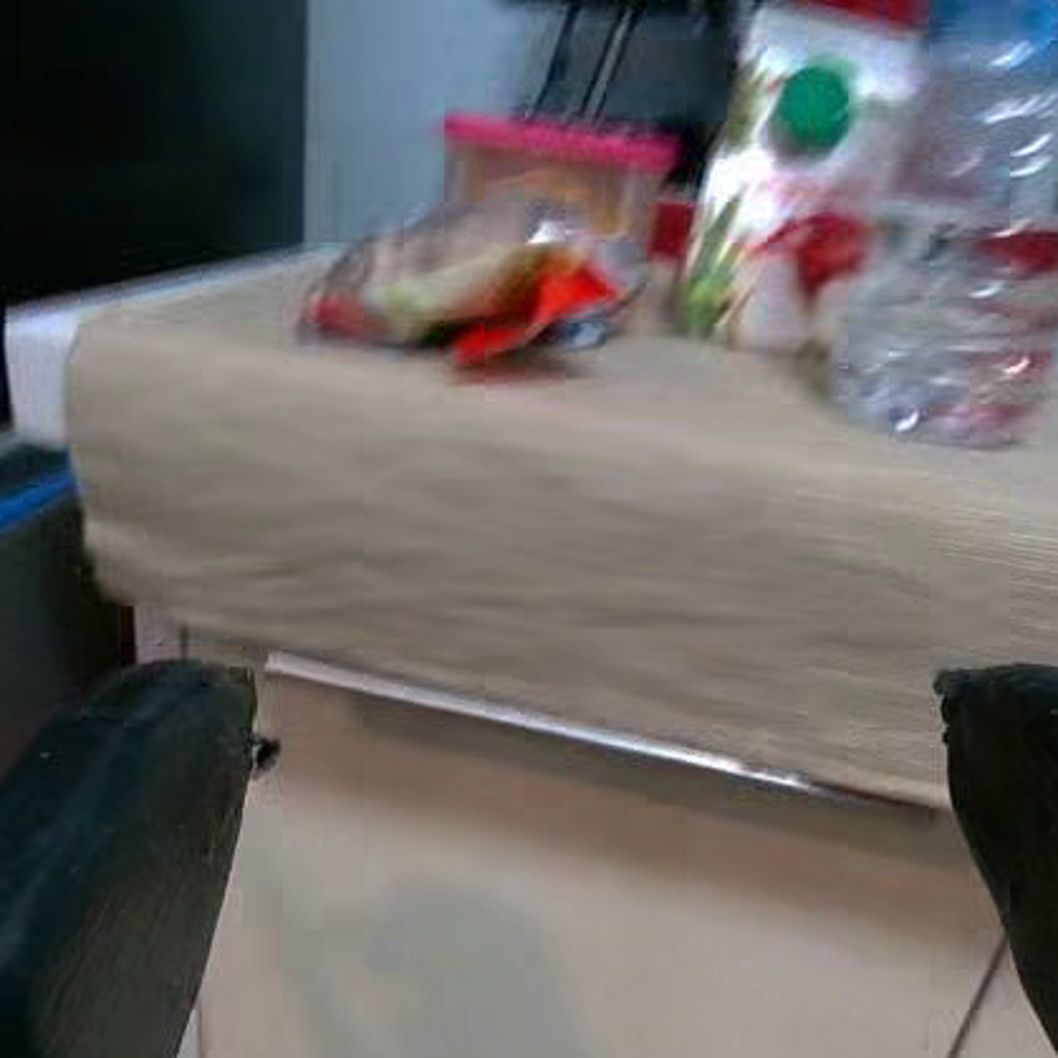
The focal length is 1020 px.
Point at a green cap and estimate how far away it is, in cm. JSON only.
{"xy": [814, 102], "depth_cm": 33.3}
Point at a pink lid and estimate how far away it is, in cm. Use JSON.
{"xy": [602, 150], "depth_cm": 38.2}
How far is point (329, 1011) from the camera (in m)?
0.408
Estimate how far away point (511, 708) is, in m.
0.301
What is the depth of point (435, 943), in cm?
38.1
